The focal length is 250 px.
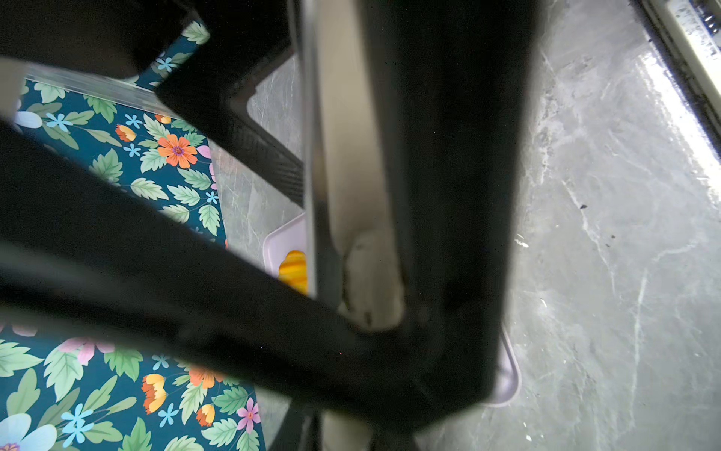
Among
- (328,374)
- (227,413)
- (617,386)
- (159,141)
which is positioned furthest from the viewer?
(159,141)

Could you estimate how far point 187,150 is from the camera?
658 millimetres

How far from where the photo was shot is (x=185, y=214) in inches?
23.93

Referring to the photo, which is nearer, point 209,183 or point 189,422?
point 189,422

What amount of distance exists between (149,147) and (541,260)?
2.527ft

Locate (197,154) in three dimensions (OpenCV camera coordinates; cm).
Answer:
(-39.8, -18.5, 67.2)

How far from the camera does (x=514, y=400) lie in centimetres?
24.9

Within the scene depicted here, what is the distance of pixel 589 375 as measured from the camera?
0.214 m

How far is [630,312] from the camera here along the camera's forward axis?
19.8 cm

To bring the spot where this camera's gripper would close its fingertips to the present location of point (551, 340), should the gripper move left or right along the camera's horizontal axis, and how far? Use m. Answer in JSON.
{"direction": "right", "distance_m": 0.189}

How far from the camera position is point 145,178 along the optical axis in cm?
57.2

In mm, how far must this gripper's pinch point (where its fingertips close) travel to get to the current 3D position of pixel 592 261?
241

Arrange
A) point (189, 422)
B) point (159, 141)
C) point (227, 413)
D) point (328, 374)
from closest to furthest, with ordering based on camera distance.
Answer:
point (328, 374) → point (189, 422) → point (227, 413) → point (159, 141)

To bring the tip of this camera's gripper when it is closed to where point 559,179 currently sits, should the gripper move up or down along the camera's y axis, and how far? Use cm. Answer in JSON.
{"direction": "up", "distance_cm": 9.1}

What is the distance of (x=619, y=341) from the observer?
0.665 feet

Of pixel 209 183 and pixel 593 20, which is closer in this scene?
pixel 593 20

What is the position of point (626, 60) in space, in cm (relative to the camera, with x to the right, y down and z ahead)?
(21.9, -12.3, 19.6)

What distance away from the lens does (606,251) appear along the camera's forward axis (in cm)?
20.6

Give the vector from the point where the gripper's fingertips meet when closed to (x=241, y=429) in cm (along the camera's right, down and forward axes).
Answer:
(-23.0, 36.3, 45.9)

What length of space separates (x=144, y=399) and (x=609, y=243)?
0.700m

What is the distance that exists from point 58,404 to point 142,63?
1.956 ft

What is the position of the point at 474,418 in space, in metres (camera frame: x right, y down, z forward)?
(0.141, 0.194, 0.273)

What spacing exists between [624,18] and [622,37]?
0.041ft

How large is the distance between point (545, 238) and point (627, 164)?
0.075m

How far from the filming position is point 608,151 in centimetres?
20.3

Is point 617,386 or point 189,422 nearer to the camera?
point 617,386

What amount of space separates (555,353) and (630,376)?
1.80 inches
